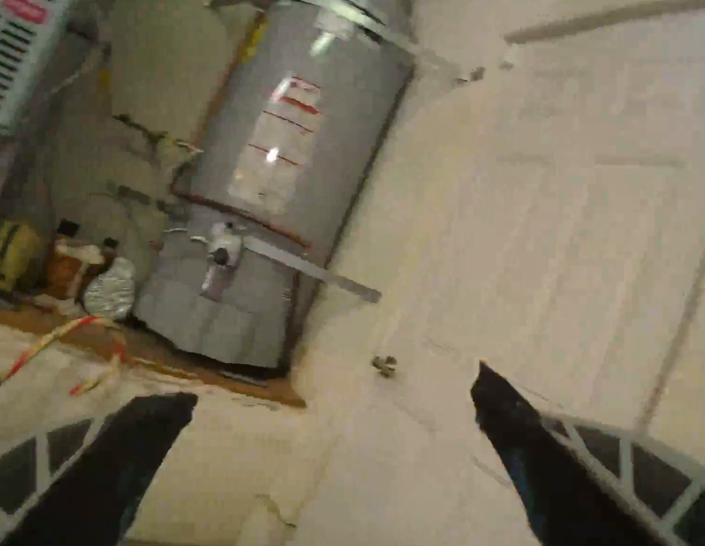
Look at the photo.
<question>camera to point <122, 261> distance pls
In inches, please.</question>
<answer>I'd estimate 60.7 in.</answer>
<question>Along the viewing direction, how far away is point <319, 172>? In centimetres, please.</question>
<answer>159.9 cm or so.</answer>
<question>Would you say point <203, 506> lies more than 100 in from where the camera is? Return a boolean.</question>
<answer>false</answer>
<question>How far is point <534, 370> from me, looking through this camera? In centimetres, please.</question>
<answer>Somewhere near 105.8 cm.</answer>
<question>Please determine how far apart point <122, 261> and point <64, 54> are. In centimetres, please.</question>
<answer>Approximately 69.6 cm.</answer>
